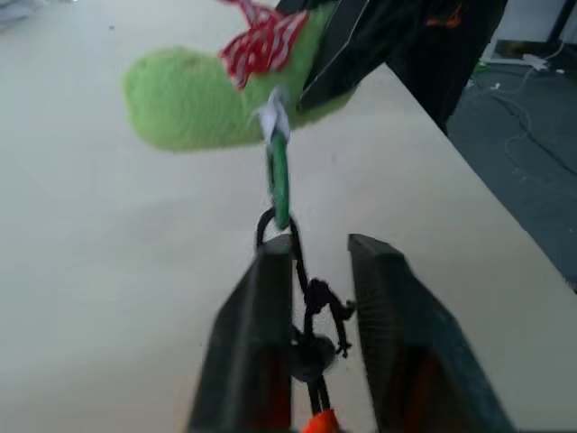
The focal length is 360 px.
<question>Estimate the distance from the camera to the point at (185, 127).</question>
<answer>It's 105 millimetres away.</answer>
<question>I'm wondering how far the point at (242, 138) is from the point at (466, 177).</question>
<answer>Somewhere around 162 millimetres.</answer>
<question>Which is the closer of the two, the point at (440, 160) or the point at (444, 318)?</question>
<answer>The point at (444, 318) sits closer.</answer>
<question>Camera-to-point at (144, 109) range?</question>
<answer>Approximately 103 millimetres.</answer>
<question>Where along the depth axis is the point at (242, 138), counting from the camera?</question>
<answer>It's about 109 millimetres away.</answer>
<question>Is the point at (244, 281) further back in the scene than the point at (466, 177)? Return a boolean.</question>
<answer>false</answer>
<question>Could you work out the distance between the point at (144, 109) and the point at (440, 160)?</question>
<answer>I get 190 millimetres.</answer>
